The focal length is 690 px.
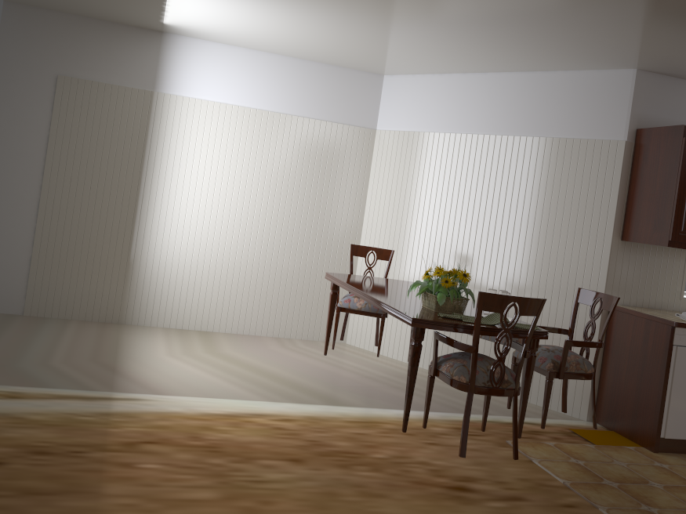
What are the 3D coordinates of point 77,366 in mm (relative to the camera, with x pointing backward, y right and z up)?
(-4385, -1670, -684)

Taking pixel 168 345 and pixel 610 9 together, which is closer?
pixel 610 9

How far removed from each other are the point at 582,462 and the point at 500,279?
1.69 metres

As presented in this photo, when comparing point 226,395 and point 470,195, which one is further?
point 470,195

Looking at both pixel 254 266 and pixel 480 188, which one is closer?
pixel 480 188

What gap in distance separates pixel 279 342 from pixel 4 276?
7.48 ft

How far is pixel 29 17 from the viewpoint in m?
5.29

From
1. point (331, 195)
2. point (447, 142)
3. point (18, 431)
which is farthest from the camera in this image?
point (331, 195)

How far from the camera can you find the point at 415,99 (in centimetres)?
594

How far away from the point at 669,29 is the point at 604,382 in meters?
2.37

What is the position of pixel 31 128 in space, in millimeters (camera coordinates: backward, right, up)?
(-5398, -2481, 1018)

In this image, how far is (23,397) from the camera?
145 inches

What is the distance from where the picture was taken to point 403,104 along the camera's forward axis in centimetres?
602

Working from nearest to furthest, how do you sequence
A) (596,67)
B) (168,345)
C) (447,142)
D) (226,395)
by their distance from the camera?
(226,395)
(596,67)
(168,345)
(447,142)

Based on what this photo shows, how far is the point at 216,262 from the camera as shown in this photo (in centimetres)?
593

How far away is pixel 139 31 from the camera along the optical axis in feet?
18.2

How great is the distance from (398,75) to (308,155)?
108 cm

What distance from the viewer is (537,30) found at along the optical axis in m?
4.14

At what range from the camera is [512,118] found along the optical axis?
534cm

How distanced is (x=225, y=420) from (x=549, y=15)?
9.38 feet

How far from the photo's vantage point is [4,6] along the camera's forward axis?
206 inches

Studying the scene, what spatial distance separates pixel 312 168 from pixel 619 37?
2832mm

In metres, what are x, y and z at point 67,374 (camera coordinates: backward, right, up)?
(-4.19, -1.65, -0.70)
